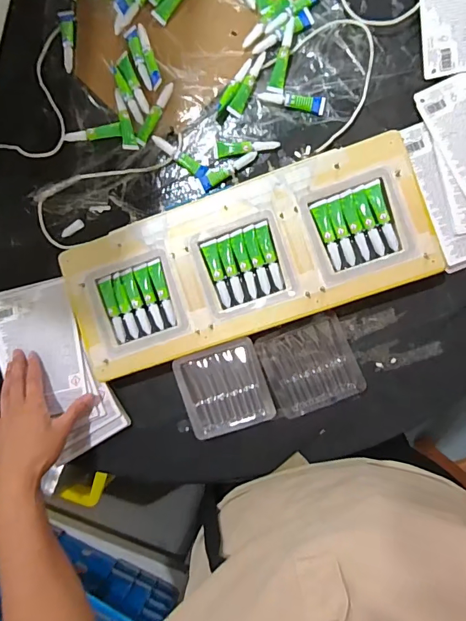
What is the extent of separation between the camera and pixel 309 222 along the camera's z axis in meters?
0.49

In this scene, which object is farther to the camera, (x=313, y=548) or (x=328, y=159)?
(x=328, y=159)

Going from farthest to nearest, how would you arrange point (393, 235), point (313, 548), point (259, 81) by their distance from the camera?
point (259, 81) → point (393, 235) → point (313, 548)

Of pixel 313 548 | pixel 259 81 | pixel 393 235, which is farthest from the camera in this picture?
pixel 259 81

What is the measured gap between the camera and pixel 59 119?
0.56m

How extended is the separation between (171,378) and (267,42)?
429 mm

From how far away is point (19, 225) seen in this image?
568mm

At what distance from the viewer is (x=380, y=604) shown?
0.24m

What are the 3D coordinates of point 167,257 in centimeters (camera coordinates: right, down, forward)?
(-7.8, -6.3, 50.6)

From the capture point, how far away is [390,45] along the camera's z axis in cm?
51.0

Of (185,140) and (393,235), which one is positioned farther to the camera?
(185,140)

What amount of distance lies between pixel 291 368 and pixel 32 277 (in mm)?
359

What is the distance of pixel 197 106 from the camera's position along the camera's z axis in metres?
0.53

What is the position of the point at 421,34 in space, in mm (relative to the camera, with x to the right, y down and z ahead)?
(222, -324, 500)

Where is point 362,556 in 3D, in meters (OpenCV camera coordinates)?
(0.084, 0.160, 0.276)

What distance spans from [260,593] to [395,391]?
31.1 cm

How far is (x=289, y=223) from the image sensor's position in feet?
1.60

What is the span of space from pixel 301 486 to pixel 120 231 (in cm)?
36.0

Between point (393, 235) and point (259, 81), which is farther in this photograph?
point (259, 81)

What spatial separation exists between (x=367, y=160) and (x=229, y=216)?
168 millimetres

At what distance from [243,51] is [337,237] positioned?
26.3 cm

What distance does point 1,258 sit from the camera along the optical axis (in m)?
0.57

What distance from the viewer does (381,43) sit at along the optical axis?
51.2cm
